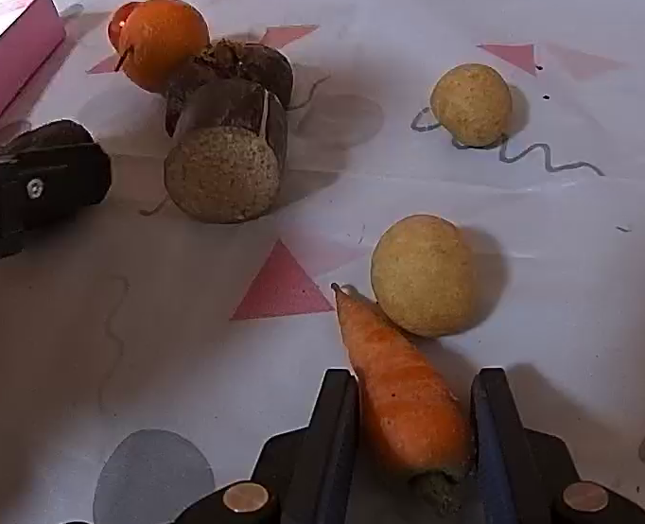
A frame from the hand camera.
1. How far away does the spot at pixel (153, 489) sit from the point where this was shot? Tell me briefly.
The spot at pixel (153, 489) appears at a camera distance of 0.124 meters.
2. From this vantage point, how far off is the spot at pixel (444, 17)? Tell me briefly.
The z-distance from the camera to the spot at pixel (444, 17) is 0.230 meters.
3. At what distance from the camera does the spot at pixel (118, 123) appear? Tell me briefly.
The spot at pixel (118, 123) has a depth from the camera of 0.223 meters.
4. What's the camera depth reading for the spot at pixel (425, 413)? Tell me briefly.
The spot at pixel (425, 413) has a depth from the camera of 0.110 meters.
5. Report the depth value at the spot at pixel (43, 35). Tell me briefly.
In this image, the depth of the spot at pixel (43, 35) is roughly 0.264 meters.
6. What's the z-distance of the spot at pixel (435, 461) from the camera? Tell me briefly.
Along the camera's viewing axis, the spot at pixel (435, 461) is 0.105 meters out.
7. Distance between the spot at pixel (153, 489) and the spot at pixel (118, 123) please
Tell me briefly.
The distance from the spot at pixel (153, 489) to the spot at pixel (118, 123) is 0.152 meters.
